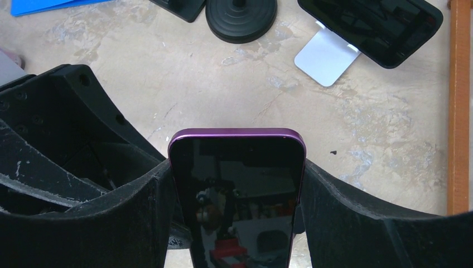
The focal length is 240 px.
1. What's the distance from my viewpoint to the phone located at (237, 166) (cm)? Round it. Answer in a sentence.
Judging by eye, the phone located at (237, 166) is 13 centimetres from the camera.
